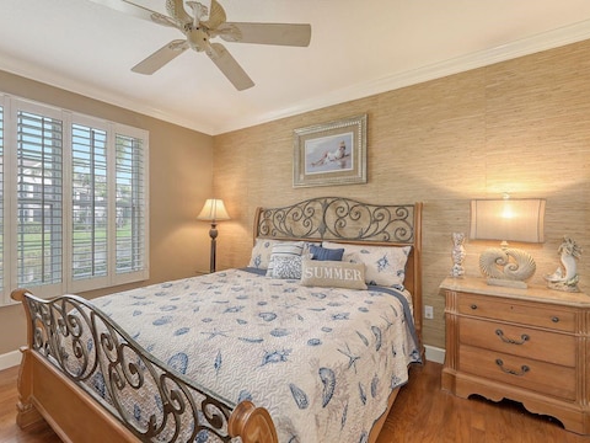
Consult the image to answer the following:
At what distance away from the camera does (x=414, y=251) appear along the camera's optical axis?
271 cm

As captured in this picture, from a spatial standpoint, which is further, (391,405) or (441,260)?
(441,260)

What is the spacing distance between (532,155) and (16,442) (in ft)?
13.0

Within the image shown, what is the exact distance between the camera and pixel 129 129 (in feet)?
11.0

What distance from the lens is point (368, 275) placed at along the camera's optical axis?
259cm

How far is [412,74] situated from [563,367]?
99.6 inches

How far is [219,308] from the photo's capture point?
1.83 metres

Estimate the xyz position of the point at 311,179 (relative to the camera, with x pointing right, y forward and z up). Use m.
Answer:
(0.19, 3.42, 0.50)

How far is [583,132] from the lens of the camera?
2.13 meters

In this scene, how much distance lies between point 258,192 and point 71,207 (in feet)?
6.72

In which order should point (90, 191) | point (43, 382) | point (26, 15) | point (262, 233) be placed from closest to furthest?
point (43, 382) < point (26, 15) < point (90, 191) < point (262, 233)

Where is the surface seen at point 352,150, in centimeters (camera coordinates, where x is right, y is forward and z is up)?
(61, 313, 76)

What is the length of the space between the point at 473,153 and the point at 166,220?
138 inches

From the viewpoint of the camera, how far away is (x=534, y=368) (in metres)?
1.93

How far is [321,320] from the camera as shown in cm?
164

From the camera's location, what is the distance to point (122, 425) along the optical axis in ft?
3.94

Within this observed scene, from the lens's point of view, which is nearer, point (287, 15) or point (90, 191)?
point (287, 15)

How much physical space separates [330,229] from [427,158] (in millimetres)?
1207

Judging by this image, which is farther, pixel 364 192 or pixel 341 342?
pixel 364 192

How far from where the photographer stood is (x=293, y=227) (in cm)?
357

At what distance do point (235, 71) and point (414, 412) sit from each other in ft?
8.49

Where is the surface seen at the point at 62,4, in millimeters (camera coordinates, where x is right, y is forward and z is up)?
(-1530, 1876, 1424)

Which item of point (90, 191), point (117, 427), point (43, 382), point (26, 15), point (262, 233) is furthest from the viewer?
point (262, 233)
